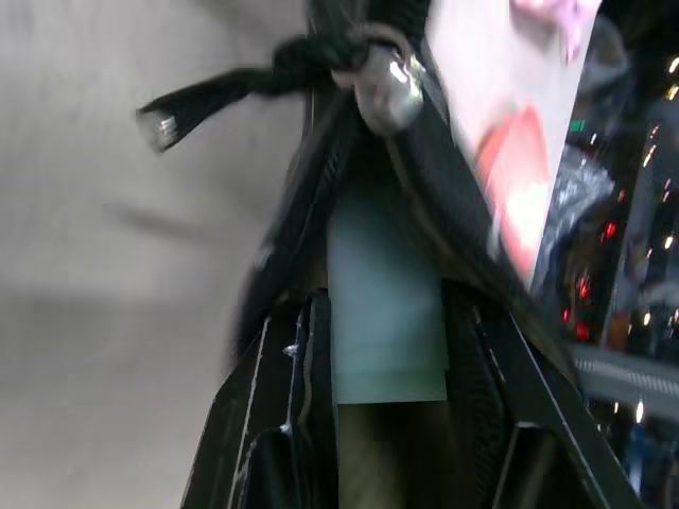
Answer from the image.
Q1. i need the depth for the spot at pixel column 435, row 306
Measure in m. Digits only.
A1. 0.089

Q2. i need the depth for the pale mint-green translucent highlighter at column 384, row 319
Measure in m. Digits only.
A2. 0.090

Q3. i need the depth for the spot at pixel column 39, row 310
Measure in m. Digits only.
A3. 0.135

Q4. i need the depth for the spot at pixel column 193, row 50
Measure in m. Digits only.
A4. 0.160

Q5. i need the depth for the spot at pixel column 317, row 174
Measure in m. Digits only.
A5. 0.078

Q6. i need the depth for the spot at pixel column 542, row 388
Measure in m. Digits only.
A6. 0.061

